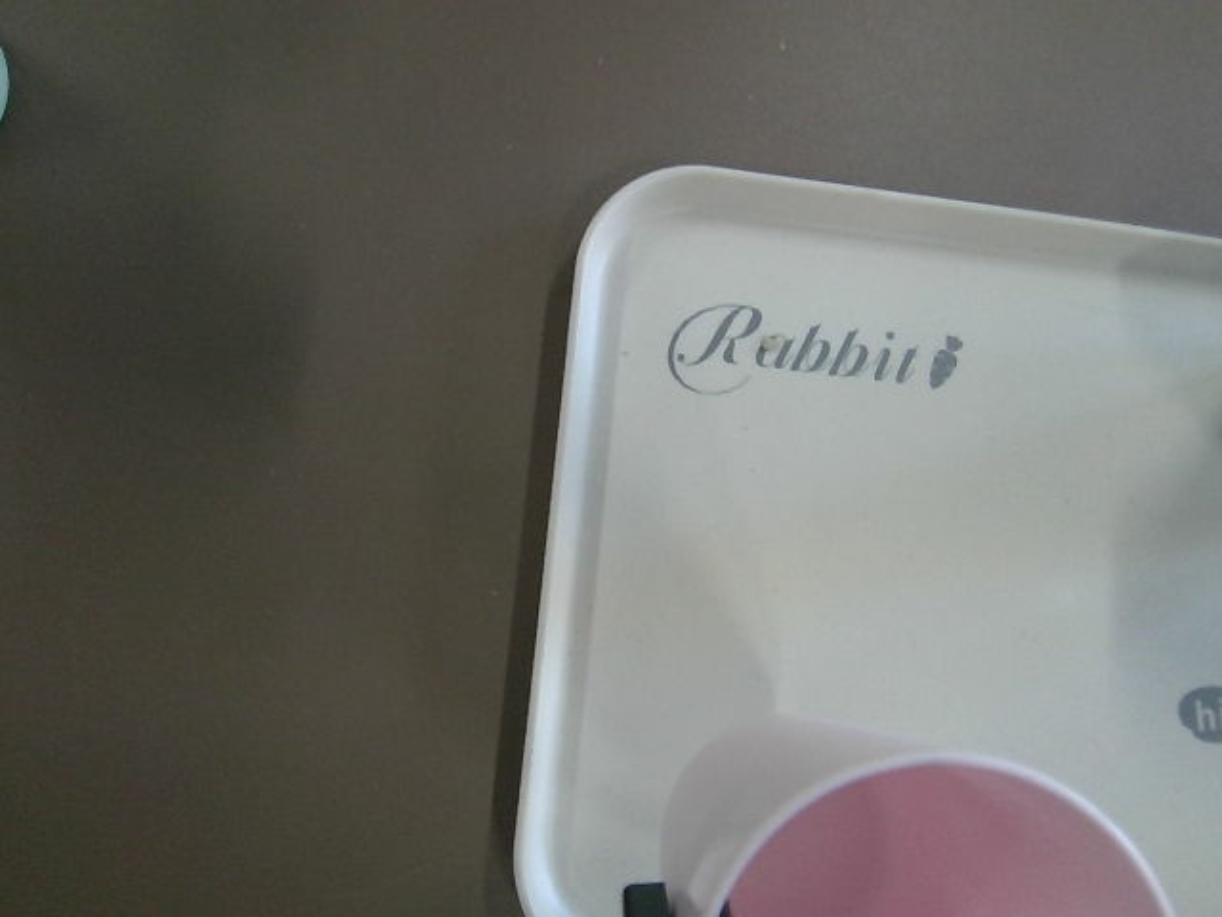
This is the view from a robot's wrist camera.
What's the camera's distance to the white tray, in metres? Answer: 0.260
